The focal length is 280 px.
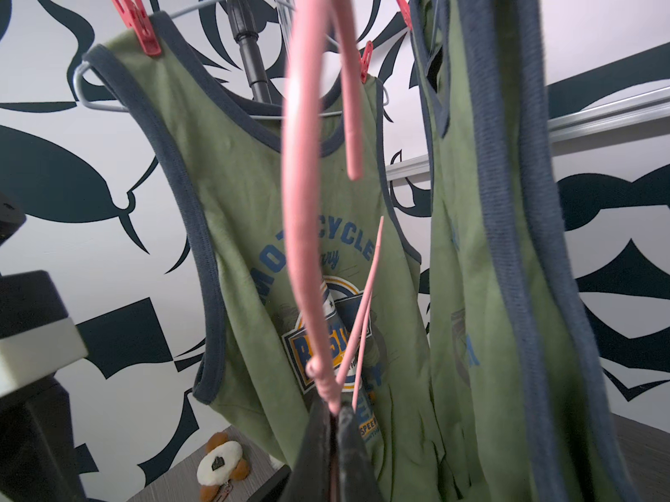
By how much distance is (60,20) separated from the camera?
1.533 feet

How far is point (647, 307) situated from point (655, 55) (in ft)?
0.95

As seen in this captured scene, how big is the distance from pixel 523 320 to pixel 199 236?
0.23 m

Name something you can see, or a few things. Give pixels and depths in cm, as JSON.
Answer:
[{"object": "olive tank tops", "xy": [234, 208], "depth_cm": 26.7}]

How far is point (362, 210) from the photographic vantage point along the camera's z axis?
377 mm

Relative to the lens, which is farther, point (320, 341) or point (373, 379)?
point (373, 379)

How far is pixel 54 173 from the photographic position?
47.2 centimetres

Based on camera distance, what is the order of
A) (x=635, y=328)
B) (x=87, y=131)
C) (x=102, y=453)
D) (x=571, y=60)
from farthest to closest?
(x=102, y=453) → (x=87, y=131) → (x=635, y=328) → (x=571, y=60)

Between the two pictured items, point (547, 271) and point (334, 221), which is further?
point (334, 221)

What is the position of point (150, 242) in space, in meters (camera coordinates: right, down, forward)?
(-0.358, -0.015, 0.557)

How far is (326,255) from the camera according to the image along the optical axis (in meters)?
0.35

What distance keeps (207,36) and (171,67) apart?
1.545 feet

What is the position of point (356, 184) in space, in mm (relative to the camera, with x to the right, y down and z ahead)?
(28, -81, 369)

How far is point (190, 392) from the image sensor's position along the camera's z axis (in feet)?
2.02

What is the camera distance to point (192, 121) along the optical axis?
24.6 centimetres

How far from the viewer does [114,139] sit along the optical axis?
51.5 cm

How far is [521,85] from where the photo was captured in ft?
0.28

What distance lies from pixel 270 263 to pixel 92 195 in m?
0.43
